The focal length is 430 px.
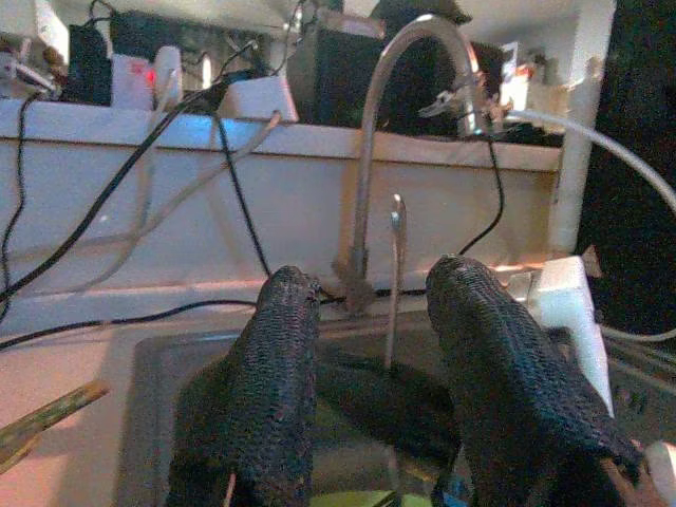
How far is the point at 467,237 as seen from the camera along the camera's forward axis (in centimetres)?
65.7

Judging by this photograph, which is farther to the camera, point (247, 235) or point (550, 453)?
point (247, 235)

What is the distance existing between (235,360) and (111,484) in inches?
10.33

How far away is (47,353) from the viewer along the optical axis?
40.7cm

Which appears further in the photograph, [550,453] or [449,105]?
[449,105]

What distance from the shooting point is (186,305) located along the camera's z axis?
50.6 centimetres

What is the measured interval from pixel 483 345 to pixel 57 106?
47.7cm

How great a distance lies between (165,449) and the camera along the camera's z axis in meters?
0.292

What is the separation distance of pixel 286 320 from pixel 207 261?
45.9 centimetres

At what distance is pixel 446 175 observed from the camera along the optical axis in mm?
611

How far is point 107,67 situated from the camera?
470 mm

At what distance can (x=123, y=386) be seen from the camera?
14.47 inches

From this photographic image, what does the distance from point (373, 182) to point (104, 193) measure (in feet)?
1.047

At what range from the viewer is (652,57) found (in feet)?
1.590

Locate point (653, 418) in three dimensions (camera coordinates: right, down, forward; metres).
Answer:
(0.329, 0.173, 0.444)

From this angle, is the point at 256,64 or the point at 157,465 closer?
the point at 157,465

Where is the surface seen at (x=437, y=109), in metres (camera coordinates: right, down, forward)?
(0.081, -0.122, 0.354)

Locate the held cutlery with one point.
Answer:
(398, 224)
